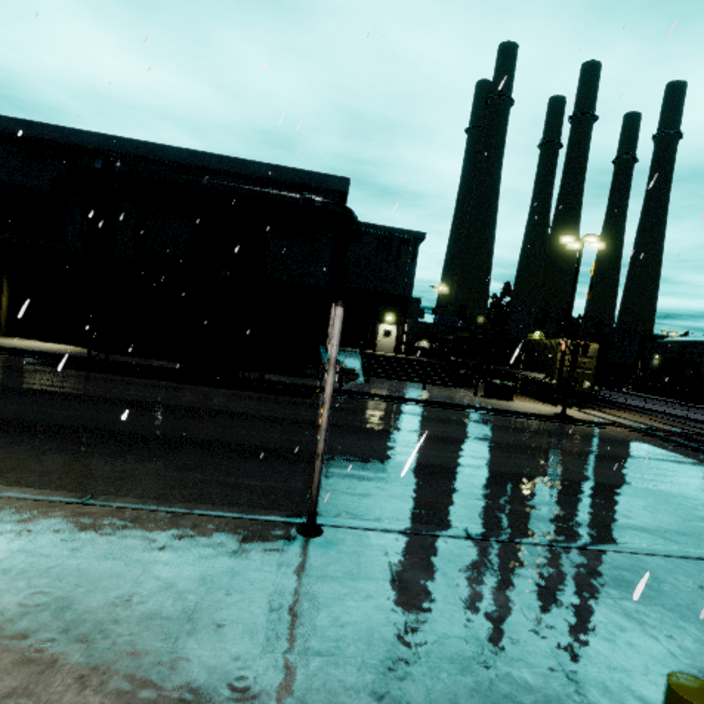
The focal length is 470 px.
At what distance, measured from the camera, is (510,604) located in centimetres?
470

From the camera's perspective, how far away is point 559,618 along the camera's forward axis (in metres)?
4.52

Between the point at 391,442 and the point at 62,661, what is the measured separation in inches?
399

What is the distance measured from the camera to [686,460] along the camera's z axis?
16.2 metres

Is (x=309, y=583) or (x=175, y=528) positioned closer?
(x=309, y=583)

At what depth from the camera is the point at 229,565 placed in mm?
4868

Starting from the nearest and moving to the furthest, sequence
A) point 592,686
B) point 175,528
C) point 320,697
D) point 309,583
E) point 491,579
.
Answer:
point 320,697 < point 592,686 < point 309,583 < point 491,579 < point 175,528

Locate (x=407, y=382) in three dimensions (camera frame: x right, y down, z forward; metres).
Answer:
(3.80, 2.11, 31.34)

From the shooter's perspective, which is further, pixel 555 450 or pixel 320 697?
pixel 555 450

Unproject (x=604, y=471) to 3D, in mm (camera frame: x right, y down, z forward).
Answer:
(7117, 3373, 12789)

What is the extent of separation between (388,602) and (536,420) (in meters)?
19.3

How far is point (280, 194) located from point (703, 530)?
21971 mm

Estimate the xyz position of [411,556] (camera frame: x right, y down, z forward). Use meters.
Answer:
(0.73, 2.46, 5.53)

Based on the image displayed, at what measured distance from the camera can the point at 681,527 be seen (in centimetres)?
866

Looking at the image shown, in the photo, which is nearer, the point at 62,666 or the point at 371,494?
the point at 62,666

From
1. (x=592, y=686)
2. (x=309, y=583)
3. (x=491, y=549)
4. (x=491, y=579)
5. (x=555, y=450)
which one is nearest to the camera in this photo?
(x=592, y=686)

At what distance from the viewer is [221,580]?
4.57 m

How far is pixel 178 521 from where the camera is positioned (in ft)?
19.0

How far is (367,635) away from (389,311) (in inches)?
1458

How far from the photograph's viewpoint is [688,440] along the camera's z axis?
20638 millimetres

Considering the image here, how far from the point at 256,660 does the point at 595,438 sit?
18.6 metres

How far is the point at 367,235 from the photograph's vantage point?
185 feet

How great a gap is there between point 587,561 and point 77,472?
7.77 meters
